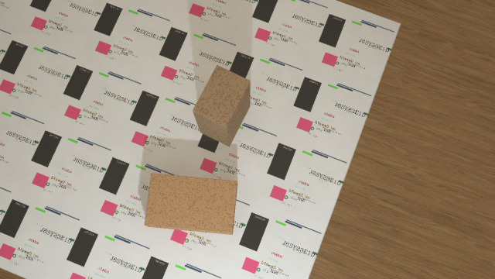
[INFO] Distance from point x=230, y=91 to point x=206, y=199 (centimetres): 23 cm
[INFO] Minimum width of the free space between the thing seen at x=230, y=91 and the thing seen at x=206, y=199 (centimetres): 8 cm
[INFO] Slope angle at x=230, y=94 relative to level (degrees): 0 degrees
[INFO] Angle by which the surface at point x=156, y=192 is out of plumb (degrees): 90 degrees
